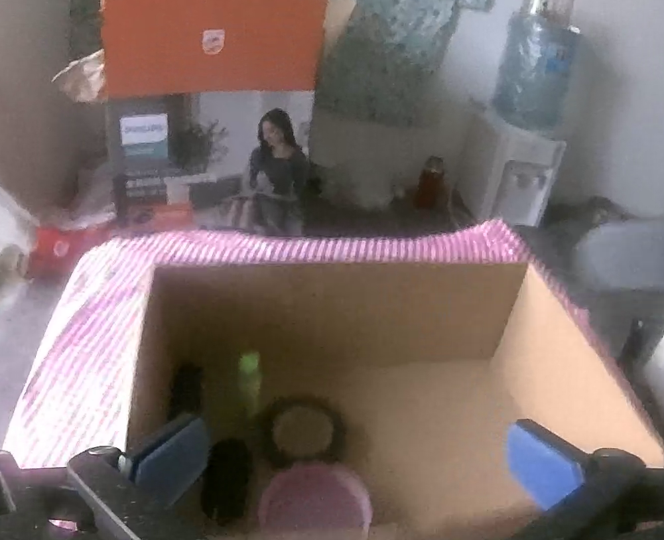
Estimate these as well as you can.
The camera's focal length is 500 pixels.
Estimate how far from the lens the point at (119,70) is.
Roughly 0.836 metres.
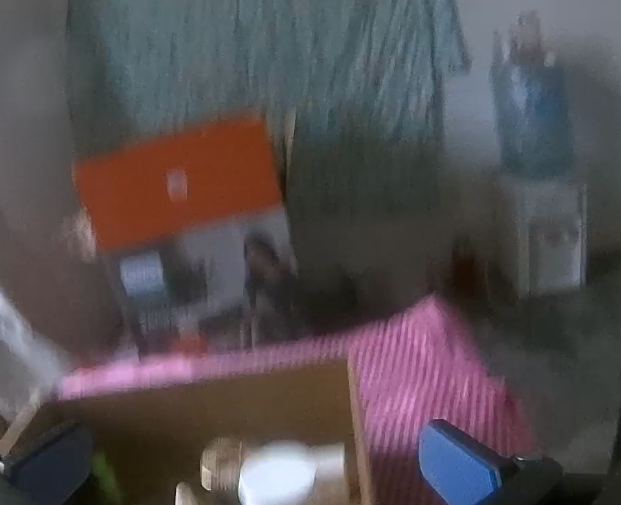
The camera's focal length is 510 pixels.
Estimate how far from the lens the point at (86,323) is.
Roughly 1.457 metres.
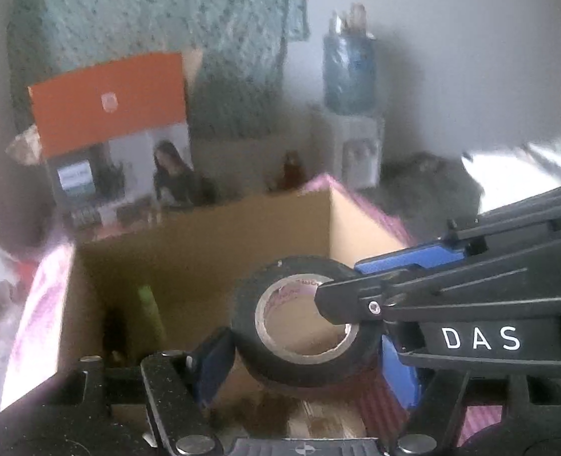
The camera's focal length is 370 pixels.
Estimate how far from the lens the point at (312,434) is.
Roughly 0.239 metres.
